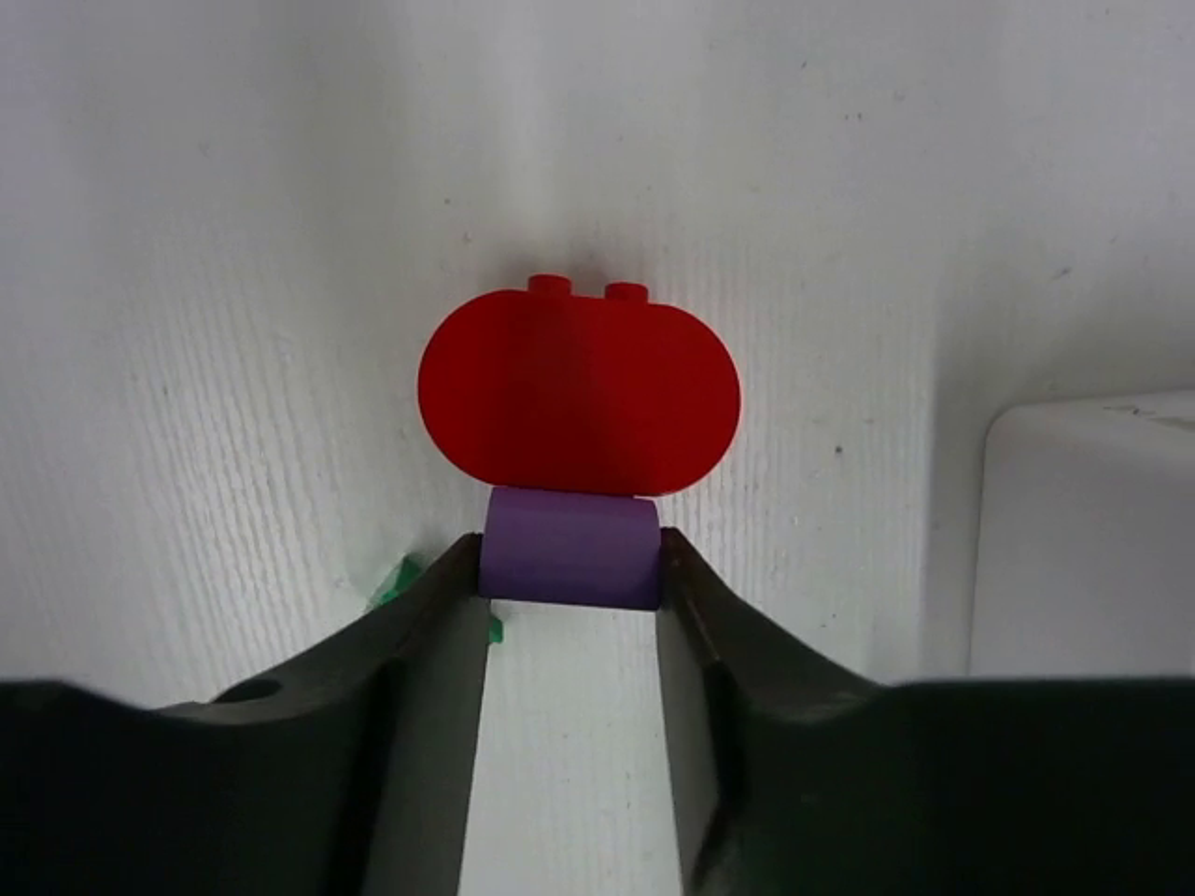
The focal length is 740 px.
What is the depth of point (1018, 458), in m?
0.183
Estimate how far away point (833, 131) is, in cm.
17.2
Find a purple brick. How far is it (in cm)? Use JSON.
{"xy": [570, 546], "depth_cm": 13.3}
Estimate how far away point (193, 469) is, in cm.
17.4
